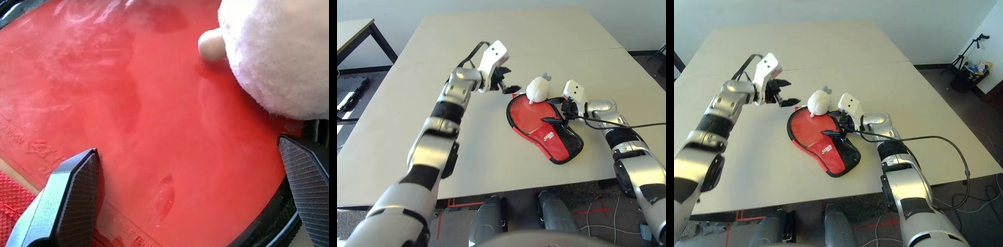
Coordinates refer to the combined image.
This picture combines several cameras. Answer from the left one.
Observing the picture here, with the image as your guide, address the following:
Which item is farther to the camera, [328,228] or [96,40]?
[96,40]

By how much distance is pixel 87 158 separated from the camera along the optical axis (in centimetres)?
11.3

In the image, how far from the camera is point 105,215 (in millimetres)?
117

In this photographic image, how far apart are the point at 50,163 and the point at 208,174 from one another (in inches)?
2.38

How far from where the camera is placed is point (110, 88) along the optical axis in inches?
5.61

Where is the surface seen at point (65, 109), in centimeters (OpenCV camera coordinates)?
(-4.0, -0.6, 13.6)

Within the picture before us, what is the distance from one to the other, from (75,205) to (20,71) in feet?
0.25

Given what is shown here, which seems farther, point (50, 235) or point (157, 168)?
point (157, 168)

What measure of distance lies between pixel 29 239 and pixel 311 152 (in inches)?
3.29

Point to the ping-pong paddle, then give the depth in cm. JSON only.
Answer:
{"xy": [130, 102], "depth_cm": 14.0}

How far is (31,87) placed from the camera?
140 millimetres

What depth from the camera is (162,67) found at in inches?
5.87

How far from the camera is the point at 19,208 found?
117 mm

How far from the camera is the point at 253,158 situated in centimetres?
13.0

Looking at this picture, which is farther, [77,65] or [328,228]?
[77,65]

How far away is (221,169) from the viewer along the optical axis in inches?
5.00

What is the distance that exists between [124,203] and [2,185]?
0.147ft

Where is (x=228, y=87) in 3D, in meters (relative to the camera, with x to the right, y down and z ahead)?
(0.029, -0.016, 0.145)
